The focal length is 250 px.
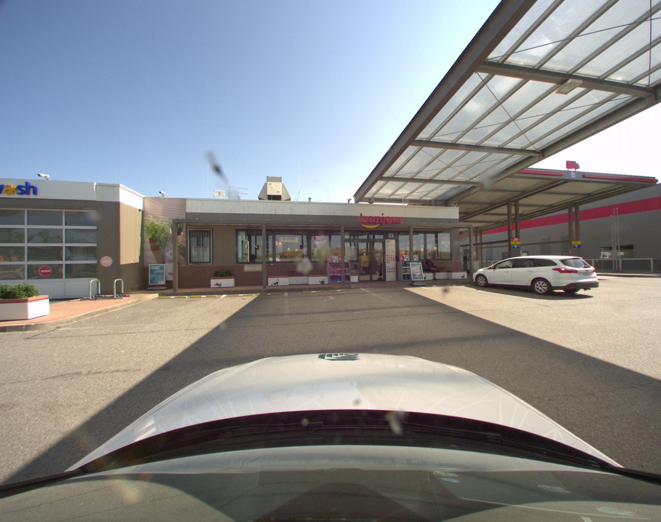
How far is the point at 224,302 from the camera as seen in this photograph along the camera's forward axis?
874 centimetres

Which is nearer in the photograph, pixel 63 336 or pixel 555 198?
pixel 63 336

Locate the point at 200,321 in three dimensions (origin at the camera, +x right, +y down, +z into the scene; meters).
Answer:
(-3.33, 1.50, 6.10)

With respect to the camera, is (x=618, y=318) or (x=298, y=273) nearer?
(x=618, y=318)

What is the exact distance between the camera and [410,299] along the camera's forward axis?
8.64 metres

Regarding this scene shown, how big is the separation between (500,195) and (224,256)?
64.9ft

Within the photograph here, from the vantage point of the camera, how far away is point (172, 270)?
33.9 ft

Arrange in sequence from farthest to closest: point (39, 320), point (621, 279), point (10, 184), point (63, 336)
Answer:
point (621, 279) → point (10, 184) → point (39, 320) → point (63, 336)

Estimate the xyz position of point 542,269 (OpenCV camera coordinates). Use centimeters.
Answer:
(788, 36, 941)

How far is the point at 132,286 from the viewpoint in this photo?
423 inches

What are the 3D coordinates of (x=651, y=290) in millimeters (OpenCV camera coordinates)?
(12808, 1228, 10013)

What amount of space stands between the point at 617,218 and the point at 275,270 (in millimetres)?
30659

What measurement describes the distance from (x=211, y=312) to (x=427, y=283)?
1016cm

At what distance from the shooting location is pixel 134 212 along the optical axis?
36.8ft

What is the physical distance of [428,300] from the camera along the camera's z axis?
8.42 m

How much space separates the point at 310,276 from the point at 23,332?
30.3 ft

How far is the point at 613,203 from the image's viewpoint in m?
22.8

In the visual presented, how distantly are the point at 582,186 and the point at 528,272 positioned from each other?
1393 cm

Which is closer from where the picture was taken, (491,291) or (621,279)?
(491,291)

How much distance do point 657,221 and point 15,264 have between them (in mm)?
39950

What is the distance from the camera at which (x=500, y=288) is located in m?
11.1

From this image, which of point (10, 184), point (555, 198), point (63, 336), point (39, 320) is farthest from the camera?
point (555, 198)

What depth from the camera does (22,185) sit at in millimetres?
9242
